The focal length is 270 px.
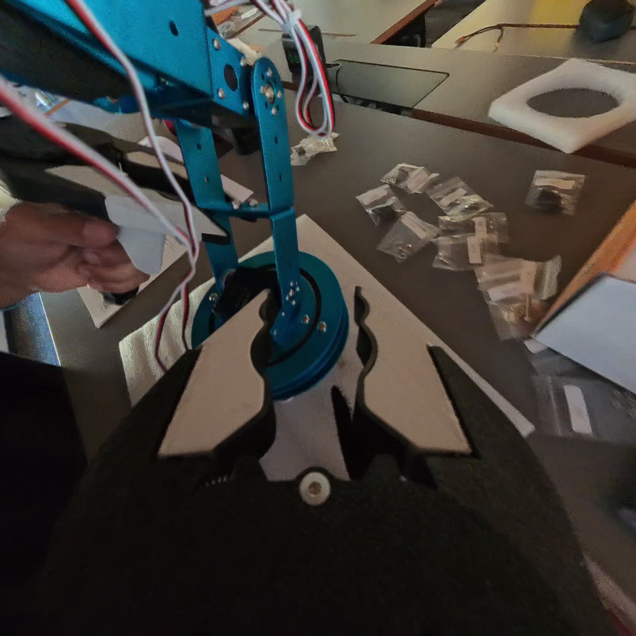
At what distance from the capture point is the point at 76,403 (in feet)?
0.993

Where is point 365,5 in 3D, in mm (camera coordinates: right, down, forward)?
(267, -1771, 1510)

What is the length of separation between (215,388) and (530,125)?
17.01 inches

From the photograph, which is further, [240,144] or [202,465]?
[240,144]

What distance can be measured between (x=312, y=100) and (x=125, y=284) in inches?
18.87

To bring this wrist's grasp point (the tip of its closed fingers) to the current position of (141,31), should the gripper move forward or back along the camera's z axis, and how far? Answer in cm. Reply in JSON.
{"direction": "back", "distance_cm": 7.2}

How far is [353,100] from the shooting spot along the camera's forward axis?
1.527ft

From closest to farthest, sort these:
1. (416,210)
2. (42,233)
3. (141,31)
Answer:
(141,31), (42,233), (416,210)

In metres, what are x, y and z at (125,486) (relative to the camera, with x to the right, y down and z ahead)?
(-0.040, 0.035, 0.056)

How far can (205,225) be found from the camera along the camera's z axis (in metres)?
0.157

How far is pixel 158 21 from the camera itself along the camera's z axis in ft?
0.274

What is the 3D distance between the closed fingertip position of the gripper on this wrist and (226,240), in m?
0.065

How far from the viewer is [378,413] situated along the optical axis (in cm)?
7.1

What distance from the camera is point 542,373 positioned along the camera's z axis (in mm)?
201

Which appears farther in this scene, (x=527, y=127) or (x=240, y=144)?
(x=240, y=144)

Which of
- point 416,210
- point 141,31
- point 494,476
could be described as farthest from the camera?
point 416,210

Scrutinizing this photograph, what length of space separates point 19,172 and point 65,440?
0.263 metres

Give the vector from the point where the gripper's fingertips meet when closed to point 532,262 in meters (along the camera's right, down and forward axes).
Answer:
(0.193, -0.035, 0.087)

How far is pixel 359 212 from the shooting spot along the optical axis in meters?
0.329

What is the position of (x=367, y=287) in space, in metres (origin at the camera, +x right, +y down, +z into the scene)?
(0.051, -0.032, 0.274)

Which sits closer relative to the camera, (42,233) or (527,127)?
(42,233)

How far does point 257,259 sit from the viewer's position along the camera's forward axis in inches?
8.98

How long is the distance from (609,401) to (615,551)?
8.7 centimetres

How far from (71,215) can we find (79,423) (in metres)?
0.238

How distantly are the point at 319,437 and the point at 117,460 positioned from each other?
0.177 meters

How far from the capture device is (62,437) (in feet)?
0.897

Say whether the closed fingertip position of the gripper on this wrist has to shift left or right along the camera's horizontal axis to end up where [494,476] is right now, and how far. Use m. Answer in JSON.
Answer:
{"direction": "right", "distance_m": 0.039}
